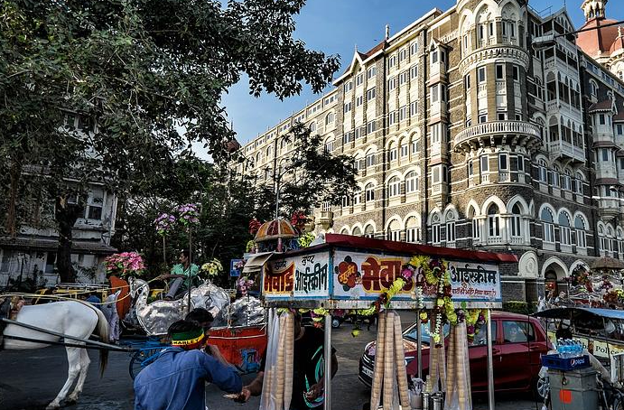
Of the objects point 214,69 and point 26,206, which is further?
point 26,206

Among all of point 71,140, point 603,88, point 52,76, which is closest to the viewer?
point 52,76

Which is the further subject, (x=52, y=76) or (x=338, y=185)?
(x=338, y=185)

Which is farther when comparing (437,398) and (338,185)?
(338,185)

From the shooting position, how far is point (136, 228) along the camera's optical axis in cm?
3169

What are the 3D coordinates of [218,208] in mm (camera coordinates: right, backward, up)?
(-5746, -28666, -188)

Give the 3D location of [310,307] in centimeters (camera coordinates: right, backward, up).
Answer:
(0, -401, -92)

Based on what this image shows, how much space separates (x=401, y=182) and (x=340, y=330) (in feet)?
50.8

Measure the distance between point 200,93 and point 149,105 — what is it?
0.91 m

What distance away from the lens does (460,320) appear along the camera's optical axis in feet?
15.2

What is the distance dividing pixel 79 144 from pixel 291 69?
14.6 feet

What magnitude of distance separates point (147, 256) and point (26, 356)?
1622 centimetres

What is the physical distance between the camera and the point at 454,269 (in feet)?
15.0

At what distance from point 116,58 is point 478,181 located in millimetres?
25491

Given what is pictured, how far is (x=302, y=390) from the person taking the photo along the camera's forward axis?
489 centimetres

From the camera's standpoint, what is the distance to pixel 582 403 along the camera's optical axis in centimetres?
561

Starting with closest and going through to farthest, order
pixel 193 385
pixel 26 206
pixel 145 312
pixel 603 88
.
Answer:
pixel 193 385 → pixel 145 312 → pixel 26 206 → pixel 603 88

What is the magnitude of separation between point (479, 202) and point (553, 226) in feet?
20.4

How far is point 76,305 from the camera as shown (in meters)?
8.99

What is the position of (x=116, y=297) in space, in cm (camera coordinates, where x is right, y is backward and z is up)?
(-559, -1367, -269)

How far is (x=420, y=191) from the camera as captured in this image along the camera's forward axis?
1286 inches

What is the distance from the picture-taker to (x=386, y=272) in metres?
4.15

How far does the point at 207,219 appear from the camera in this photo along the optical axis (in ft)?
87.4
